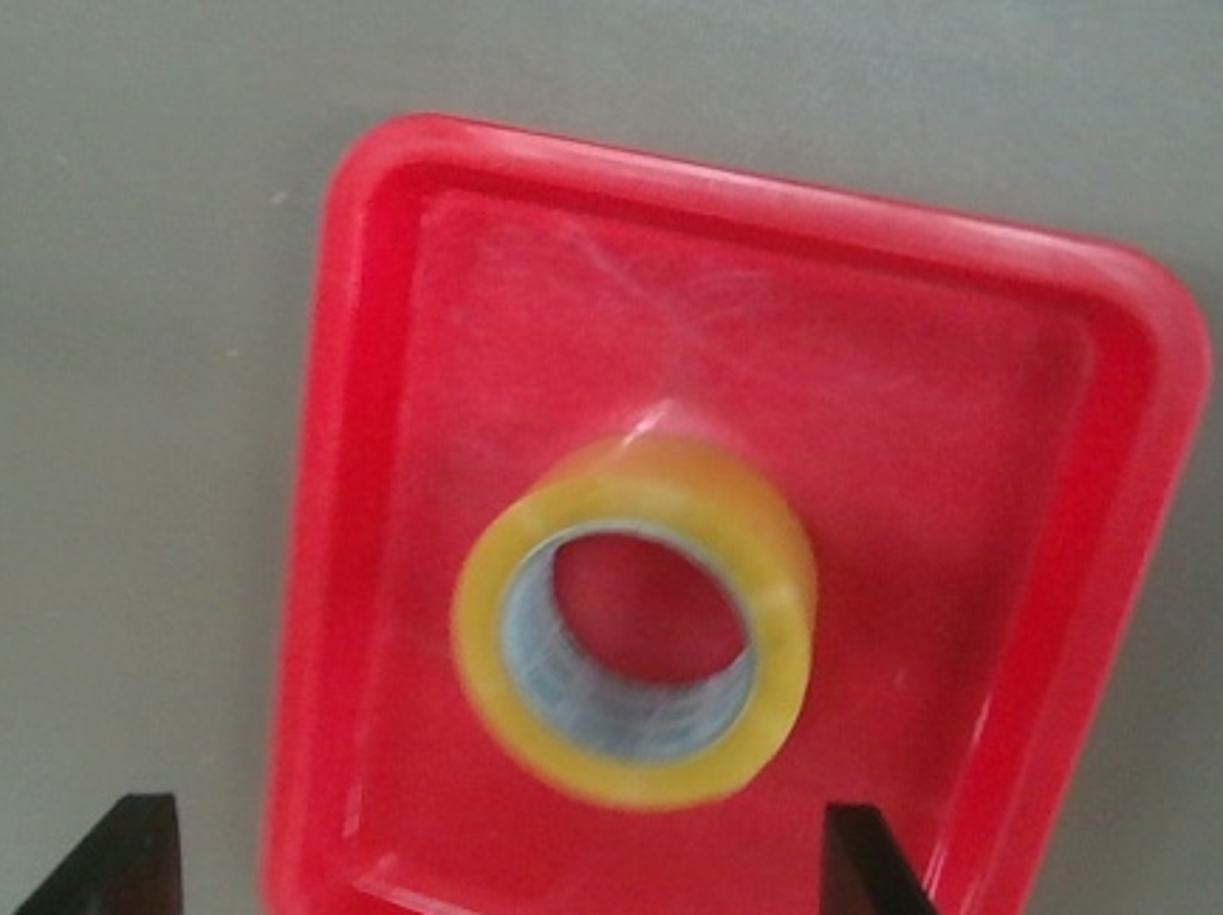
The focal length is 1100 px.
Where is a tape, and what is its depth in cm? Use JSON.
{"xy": [617, 738], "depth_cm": 35.9}
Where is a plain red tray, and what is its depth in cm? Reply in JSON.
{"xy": [967, 396], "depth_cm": 33.8}
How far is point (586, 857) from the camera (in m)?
0.42
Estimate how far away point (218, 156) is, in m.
0.39
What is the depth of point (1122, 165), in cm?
31.1
